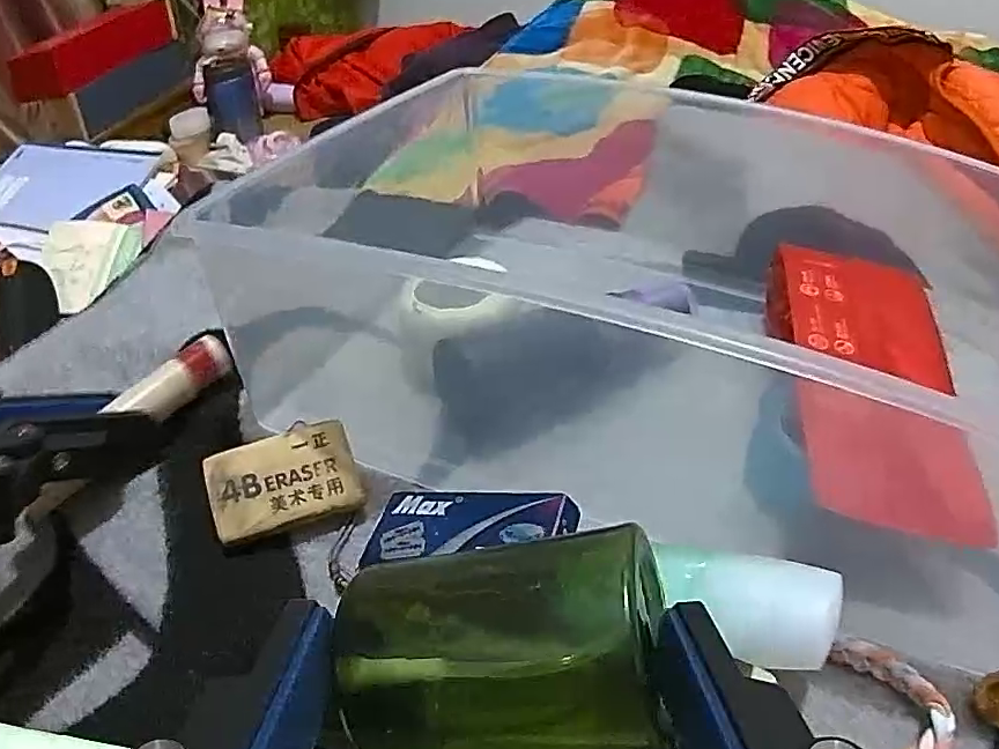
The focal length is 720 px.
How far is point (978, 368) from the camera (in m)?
0.220
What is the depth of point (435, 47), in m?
0.935
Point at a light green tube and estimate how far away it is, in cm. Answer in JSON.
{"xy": [756, 606], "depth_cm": 12.8}
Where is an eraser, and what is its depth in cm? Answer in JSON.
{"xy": [283, 484], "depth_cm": 18.0}
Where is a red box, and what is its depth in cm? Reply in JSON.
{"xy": [863, 334], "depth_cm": 19.3}
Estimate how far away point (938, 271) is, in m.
0.221
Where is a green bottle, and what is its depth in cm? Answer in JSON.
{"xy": [503, 646], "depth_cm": 10.6}
